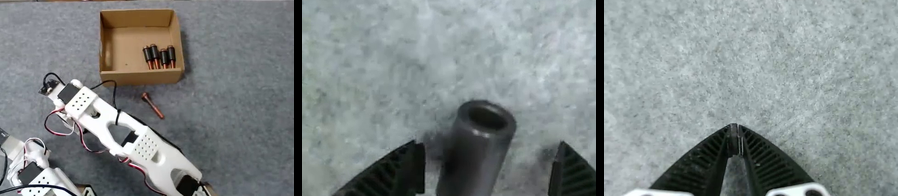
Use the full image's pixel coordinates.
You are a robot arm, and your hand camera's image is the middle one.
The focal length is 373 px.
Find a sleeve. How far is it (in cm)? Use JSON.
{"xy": [474, 157], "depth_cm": 10.2}
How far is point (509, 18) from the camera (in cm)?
9.7
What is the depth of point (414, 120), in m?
0.116
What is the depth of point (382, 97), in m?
0.112
